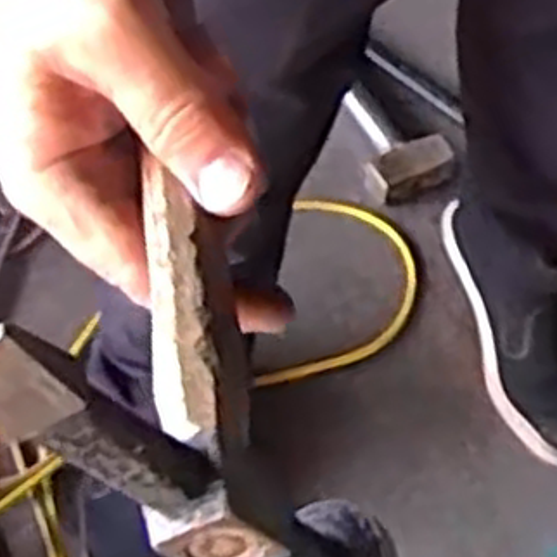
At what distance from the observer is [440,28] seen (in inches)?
53.59

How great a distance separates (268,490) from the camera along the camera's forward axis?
3.669 feet

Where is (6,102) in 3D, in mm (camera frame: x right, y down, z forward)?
(-84, -54, 346)

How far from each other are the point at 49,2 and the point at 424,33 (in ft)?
3.558

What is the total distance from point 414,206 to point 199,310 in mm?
987

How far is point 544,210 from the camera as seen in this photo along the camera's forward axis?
3.162 ft

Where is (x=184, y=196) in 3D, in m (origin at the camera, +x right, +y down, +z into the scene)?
(-0.028, -0.024, 0.339)

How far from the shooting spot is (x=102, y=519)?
42.15 inches

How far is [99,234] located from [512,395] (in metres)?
0.880

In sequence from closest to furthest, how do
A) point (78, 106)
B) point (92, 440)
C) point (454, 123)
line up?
point (92, 440) → point (78, 106) → point (454, 123)

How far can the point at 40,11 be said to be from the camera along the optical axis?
0.334m

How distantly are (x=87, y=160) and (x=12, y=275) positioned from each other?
883 millimetres

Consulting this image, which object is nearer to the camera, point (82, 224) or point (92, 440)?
point (92, 440)

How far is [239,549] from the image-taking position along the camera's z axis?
27.9cm

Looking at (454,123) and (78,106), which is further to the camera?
(454,123)

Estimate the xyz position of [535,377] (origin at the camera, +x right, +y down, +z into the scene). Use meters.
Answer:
(0.252, 0.097, 1.161)

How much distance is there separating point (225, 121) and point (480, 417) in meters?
0.916

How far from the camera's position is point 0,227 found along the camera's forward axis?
122.4 centimetres

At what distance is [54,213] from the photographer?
0.344 m

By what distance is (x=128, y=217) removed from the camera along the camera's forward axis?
347mm

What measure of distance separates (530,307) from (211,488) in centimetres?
88.3

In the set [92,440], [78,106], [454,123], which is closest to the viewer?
[92,440]

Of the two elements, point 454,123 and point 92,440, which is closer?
point 92,440
